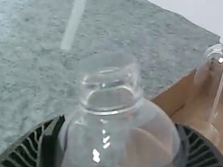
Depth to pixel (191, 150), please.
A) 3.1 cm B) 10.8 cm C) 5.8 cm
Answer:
B)
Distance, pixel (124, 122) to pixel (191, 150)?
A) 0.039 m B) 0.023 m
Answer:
B)
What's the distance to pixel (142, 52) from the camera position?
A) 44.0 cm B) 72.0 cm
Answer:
A)
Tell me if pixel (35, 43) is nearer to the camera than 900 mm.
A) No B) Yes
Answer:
B)
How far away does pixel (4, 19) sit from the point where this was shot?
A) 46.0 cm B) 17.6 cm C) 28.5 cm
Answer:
A)
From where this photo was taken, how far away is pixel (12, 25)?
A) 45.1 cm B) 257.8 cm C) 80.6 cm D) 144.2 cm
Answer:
A)
